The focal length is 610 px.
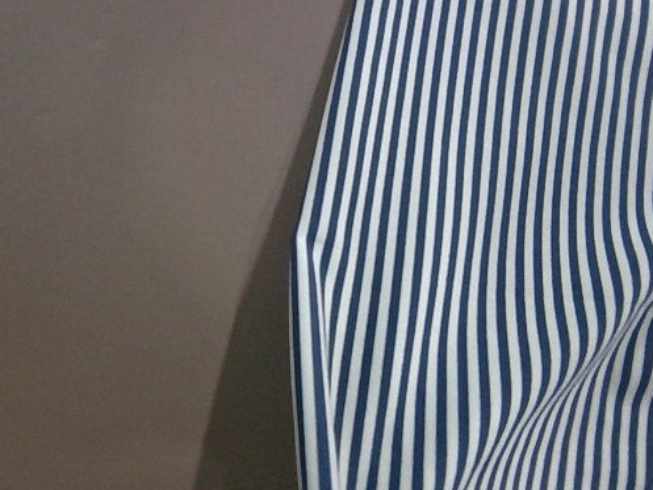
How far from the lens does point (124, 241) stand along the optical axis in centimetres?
21.6

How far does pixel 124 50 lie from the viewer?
226 mm

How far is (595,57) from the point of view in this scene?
24.7 cm

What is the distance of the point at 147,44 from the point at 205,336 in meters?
0.112

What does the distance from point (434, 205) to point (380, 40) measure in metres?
0.067

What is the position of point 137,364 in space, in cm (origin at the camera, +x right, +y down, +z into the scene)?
(-6.6, 4.2, 21.1)

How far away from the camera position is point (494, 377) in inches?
8.49

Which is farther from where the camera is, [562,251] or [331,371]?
[562,251]

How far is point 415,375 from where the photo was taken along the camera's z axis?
0.698 feet

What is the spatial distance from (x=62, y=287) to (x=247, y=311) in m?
0.066

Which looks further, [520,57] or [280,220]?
[520,57]

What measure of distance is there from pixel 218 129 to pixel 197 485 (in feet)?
0.414

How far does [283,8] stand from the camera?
233mm

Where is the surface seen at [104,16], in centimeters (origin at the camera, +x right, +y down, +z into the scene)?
(-8.4, -8.7, 22.7)

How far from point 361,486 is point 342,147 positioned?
11.8 cm

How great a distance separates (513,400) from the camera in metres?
0.215

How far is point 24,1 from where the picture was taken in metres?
0.226

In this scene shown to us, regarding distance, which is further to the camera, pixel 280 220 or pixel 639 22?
pixel 639 22

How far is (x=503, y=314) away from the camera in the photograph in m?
0.225

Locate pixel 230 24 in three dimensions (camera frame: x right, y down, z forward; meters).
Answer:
(-0.037, -0.084, 0.231)

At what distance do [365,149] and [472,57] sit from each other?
0.058m
